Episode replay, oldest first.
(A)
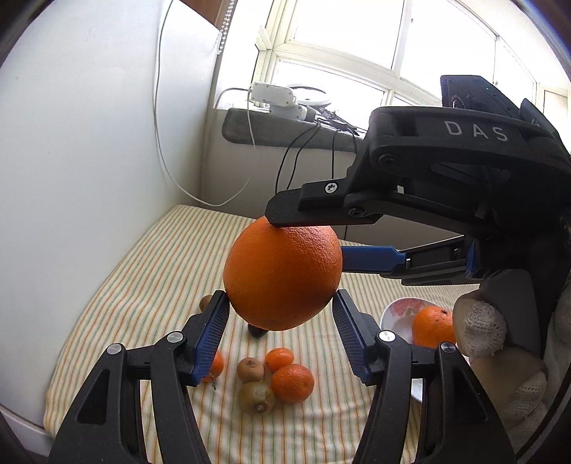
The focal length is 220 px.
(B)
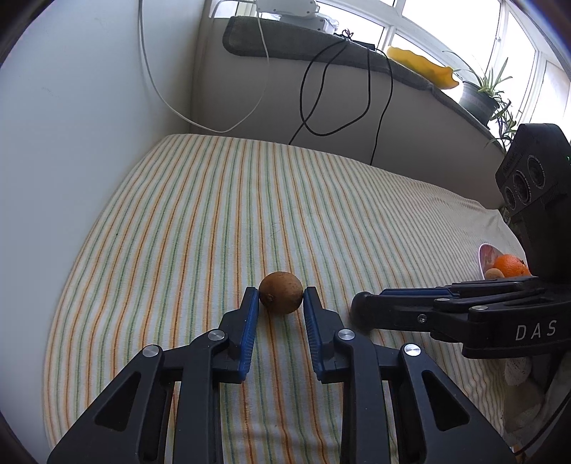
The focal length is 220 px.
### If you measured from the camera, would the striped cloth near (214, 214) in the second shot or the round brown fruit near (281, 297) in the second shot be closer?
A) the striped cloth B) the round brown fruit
B) the round brown fruit

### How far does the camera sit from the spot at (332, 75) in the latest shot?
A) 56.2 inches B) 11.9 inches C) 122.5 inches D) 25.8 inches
B) 11.9 inches

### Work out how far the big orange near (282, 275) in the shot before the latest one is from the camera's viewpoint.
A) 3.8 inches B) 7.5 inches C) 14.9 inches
A) 3.8 inches

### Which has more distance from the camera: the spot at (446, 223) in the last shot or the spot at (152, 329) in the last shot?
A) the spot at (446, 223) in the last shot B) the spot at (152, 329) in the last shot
A) the spot at (446, 223) in the last shot

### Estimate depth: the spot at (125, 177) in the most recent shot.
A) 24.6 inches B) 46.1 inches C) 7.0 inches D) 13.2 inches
C) 7.0 inches

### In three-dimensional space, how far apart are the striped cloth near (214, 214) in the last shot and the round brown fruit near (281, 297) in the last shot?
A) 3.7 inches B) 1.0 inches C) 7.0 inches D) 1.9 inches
A) 3.7 inches

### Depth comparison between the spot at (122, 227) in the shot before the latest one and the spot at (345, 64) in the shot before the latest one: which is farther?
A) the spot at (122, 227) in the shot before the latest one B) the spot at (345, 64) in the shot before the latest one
B) the spot at (345, 64) in the shot before the latest one

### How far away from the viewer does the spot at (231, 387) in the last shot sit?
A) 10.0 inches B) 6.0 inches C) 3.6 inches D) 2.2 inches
C) 3.6 inches

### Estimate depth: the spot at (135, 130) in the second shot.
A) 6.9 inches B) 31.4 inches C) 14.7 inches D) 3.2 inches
A) 6.9 inches

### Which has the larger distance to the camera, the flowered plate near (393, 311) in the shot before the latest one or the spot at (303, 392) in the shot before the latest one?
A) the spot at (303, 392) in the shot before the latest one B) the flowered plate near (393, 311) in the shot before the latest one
B) the flowered plate near (393, 311) in the shot before the latest one

